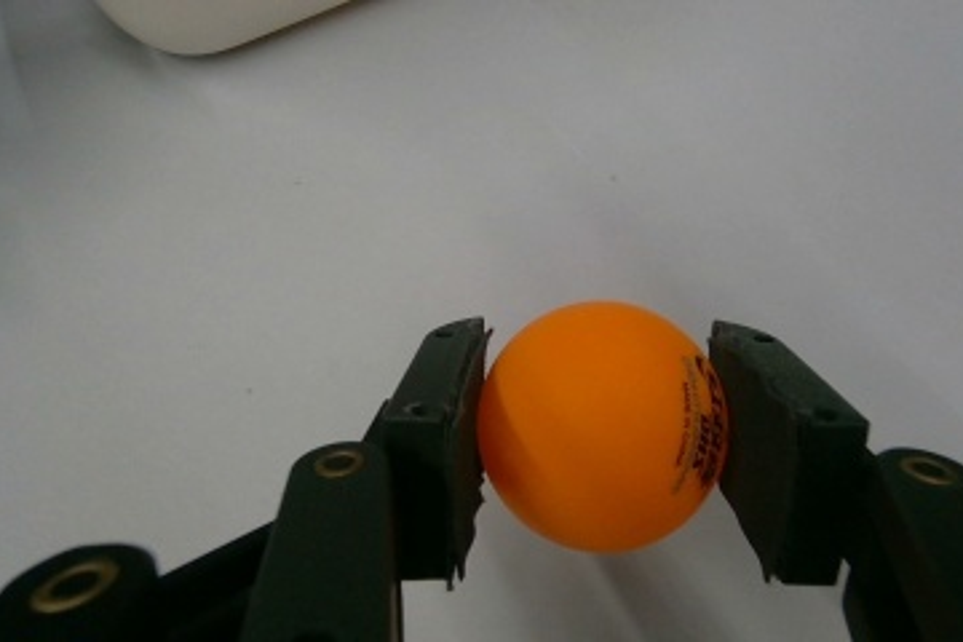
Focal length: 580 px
viewer distance to the orange ball: 0.07 m
the orange ball width: 0.03 m
